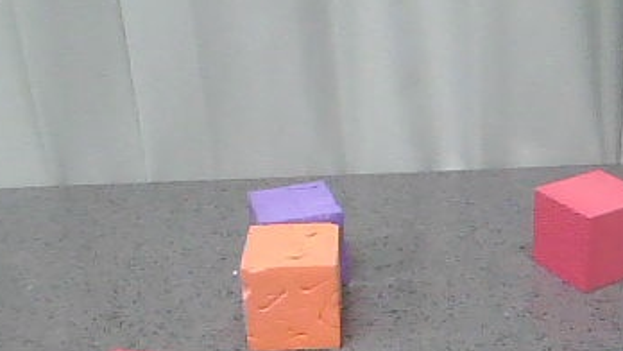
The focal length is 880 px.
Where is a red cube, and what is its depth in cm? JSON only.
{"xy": [591, 217], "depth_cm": 59.4}
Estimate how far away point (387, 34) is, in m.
0.780
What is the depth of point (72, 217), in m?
0.764
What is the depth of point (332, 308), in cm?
55.7
